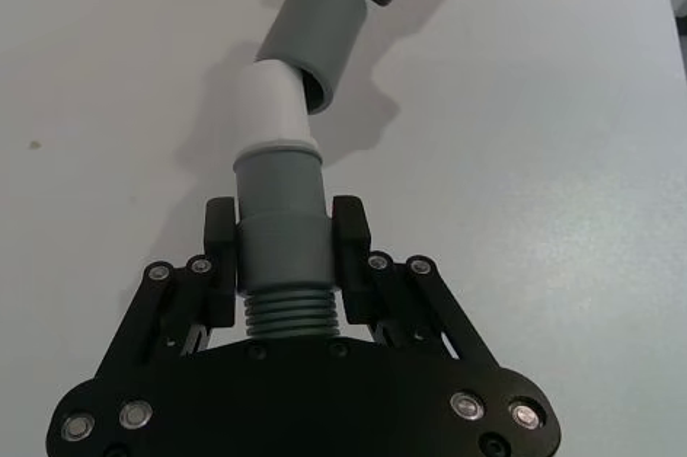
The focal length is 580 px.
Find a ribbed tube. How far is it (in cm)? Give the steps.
Position in the image: (290, 310)
Edges: (246, 314), (335, 312)
Size in the image = √((335 − 246)² + (314 − 312)²) = 89 px
True size ≈ 2.2 cm
Depth = focal length × true size ÷ size in the image = 580 × 2.2 ÷ 89 = 14.3 cm
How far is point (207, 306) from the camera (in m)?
0.139
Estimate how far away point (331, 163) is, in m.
0.273
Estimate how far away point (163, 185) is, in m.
0.265
